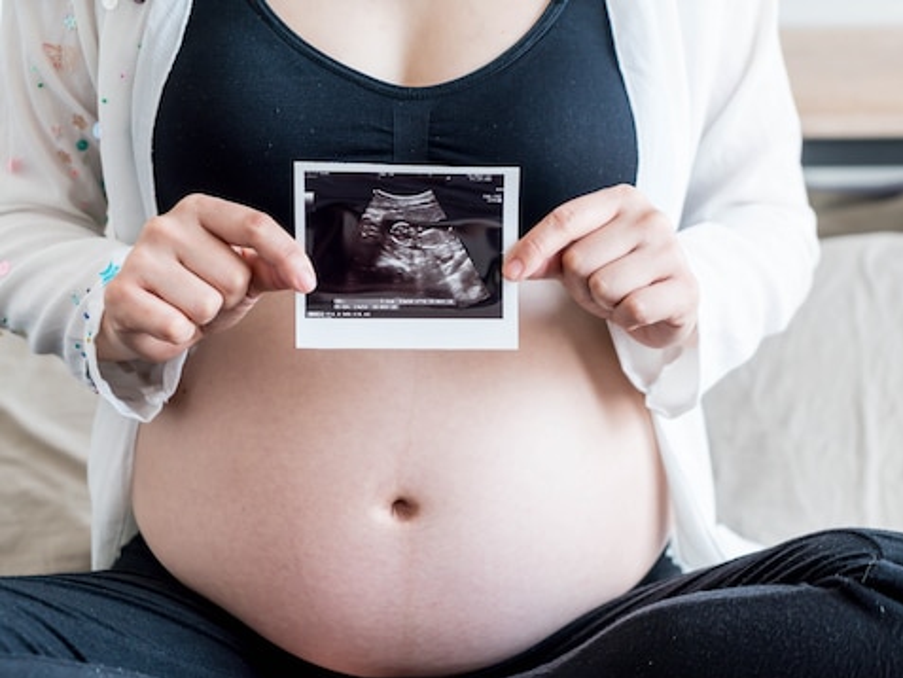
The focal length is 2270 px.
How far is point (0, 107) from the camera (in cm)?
134.3
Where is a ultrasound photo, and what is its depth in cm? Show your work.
Pixel: (407, 256)
Opposite edges: (305, 247), (500, 264)
Apparent size = √((500 - 305)² + (264 - 247)²) = 196 px
Physical size ≈ 10.2 cm
Distance = focal length · physical size / apparent size = 2270 · 10.2 / 196 = 118.1 cm
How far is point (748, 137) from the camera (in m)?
1.380
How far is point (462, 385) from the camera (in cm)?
124.8
